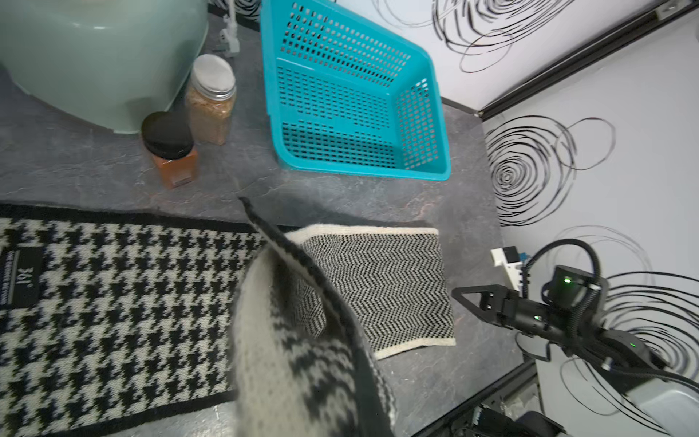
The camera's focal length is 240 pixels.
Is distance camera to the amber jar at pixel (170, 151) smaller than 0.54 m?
Yep
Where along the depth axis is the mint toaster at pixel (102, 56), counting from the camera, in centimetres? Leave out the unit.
19.9
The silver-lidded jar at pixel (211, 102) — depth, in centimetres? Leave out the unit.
27.4
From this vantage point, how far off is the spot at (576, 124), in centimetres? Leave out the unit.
64.9
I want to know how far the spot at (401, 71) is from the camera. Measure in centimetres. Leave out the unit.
52.3
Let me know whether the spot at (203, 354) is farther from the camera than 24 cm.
Yep
